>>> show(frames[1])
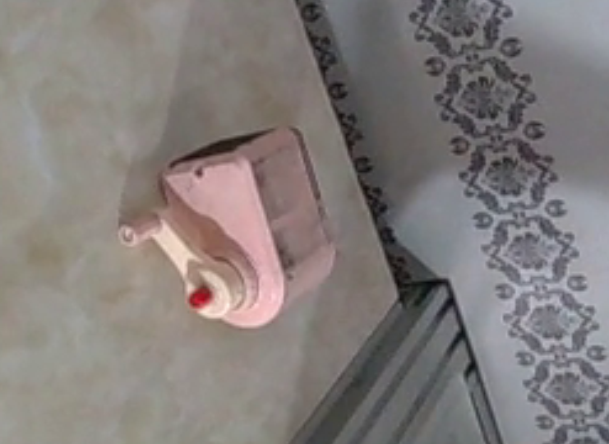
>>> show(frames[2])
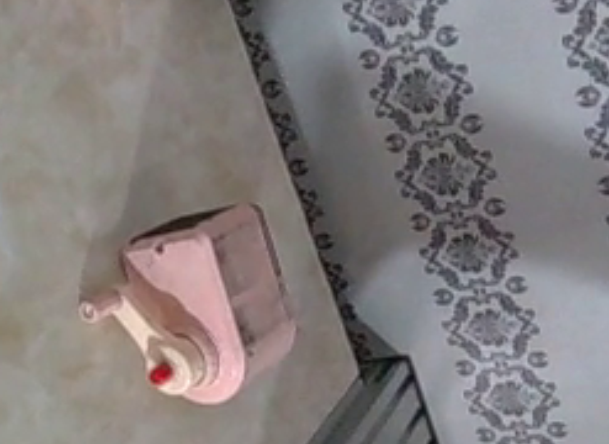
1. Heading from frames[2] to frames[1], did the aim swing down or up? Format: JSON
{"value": "down"}
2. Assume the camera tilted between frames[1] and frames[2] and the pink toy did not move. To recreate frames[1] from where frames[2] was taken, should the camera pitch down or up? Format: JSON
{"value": "down"}
